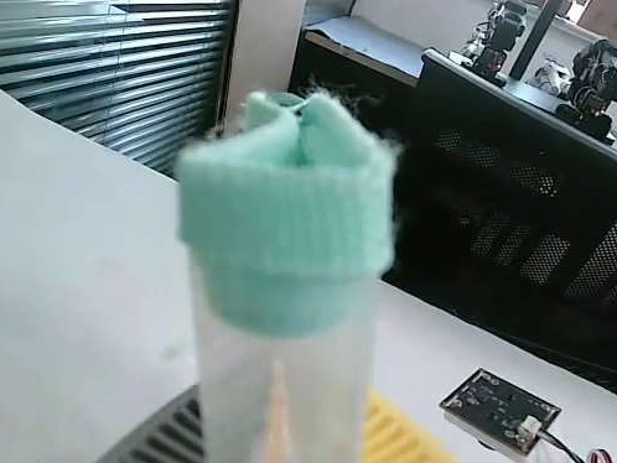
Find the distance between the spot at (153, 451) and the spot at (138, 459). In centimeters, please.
Around 0.3 cm.
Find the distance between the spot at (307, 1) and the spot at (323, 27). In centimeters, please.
Around 14.0 cm.
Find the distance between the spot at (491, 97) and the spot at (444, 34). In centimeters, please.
Around 152.2 cm.
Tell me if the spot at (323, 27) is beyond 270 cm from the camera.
No.
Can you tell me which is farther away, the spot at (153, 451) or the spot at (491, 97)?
The spot at (491, 97).
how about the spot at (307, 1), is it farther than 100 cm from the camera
Yes.
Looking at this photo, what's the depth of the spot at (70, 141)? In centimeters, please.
I'd estimate 55.0 cm.
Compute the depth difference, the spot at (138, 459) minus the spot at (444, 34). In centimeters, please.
Roughly -180.4 cm.
